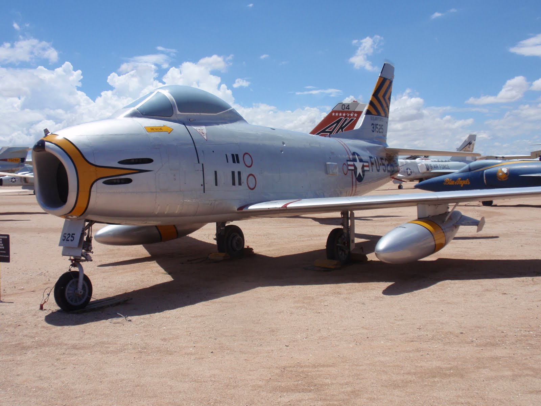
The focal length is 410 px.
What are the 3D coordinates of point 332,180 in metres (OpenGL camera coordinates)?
(1.51, 0.53, -9.91)

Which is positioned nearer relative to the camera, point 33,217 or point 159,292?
point 159,292

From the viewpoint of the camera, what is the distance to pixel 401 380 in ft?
11.4

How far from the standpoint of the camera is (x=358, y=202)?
722 centimetres

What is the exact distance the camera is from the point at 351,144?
11.5m

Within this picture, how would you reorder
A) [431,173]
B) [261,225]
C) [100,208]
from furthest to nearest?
[431,173], [261,225], [100,208]

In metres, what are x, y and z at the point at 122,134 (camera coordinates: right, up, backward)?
(-2.23, 1.03, -6.20)

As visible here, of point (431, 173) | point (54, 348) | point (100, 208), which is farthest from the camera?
point (431, 173)

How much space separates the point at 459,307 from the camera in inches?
216

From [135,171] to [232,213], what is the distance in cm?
206

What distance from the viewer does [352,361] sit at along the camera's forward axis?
3896 mm

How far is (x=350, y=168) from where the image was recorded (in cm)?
1072

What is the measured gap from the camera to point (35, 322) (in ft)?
17.3

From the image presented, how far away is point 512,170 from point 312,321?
19025 mm

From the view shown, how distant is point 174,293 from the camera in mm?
6656

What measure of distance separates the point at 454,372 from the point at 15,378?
391 cm

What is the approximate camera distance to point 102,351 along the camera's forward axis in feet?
14.2

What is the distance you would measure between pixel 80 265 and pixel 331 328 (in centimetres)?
346

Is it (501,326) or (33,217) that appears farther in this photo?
(33,217)

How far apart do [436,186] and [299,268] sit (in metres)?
16.4

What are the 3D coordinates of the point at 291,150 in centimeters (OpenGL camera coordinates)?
(47, 116, -898)

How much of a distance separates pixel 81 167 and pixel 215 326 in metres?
2.80

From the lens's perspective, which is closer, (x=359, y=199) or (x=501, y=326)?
(x=501, y=326)
